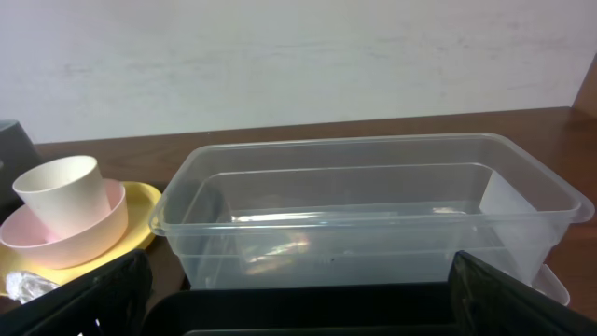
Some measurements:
**Question:** lateral offset of the pale pink bowl at pixel (59, 253) from the gripper fingers, in m? Round it. Leave out the unit. Count right as positive.
**Answer:** -0.23

**Question:** Please estimate how far the pale pink bowl at pixel (59, 253) lies ahead of the gripper tips along its pointing axis. Answer in m. Round it. Leave out the unit.
**Answer:** 0.16

